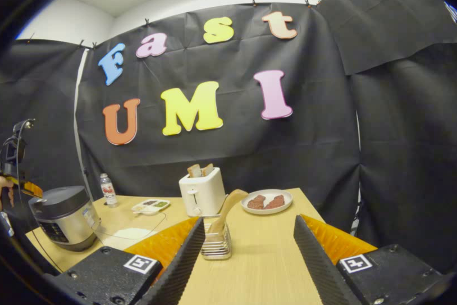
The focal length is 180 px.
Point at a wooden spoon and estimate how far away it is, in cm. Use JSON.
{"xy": [238, 194], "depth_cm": 35.6}
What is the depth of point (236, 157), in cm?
94.0
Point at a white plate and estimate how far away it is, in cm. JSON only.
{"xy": [269, 193], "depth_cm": 76.8}
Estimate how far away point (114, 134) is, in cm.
94.5
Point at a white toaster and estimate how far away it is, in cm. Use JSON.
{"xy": [201, 189], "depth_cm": 60.2}
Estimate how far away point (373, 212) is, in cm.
78.2
